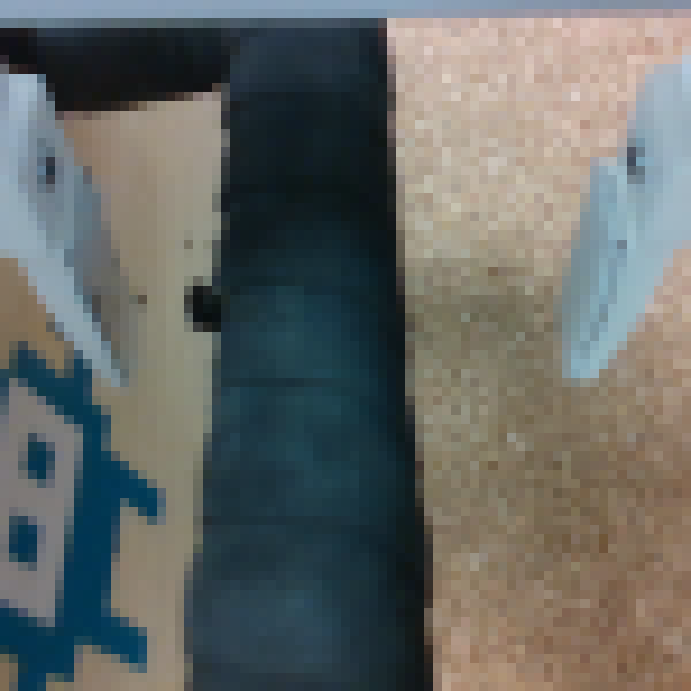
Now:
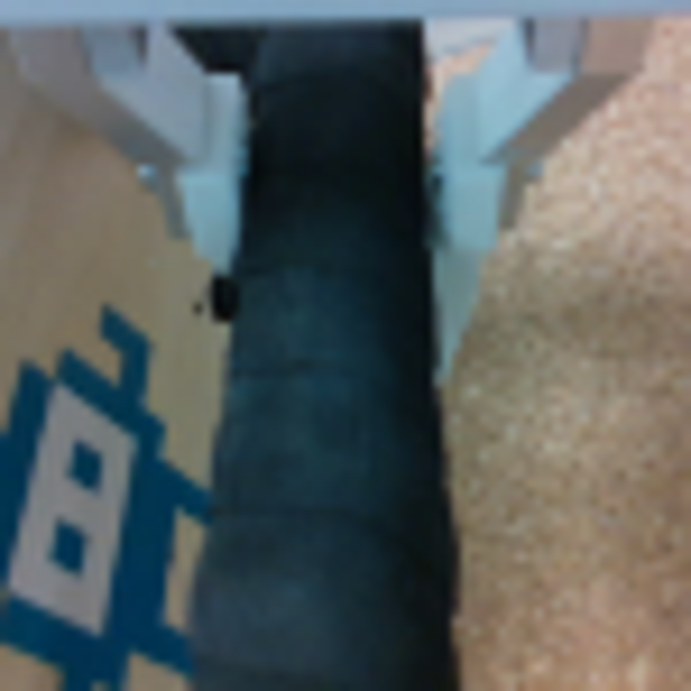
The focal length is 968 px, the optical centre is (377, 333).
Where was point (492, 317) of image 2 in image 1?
out of view
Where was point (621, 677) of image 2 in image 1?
out of view
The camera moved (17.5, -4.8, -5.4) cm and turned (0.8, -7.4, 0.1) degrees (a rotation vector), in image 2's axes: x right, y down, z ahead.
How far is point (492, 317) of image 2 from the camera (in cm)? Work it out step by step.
In image 1: out of view, so can't triangulate
Depth ≈ 31.6 cm
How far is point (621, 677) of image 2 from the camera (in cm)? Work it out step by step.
In image 1: out of view, so can't triangulate
Depth ≈ 24.0 cm
